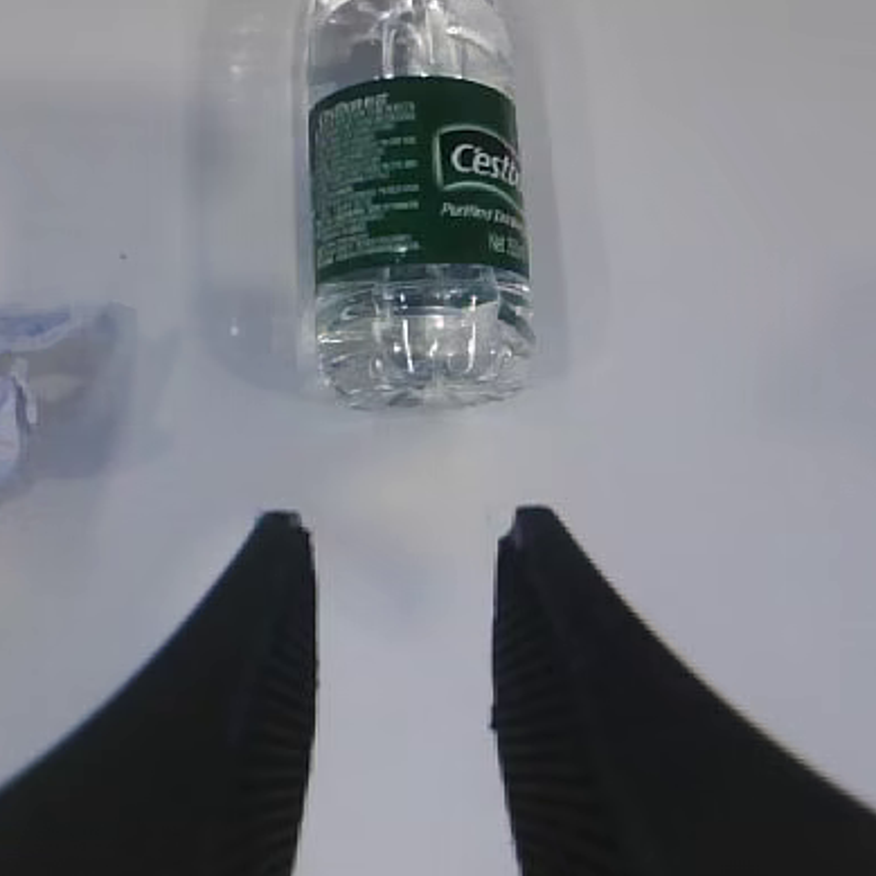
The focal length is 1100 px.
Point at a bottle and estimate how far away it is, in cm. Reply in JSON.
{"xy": [419, 230], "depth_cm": 28.5}
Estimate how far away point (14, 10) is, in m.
0.350
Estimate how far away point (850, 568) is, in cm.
33.3
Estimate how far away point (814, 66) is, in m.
0.376
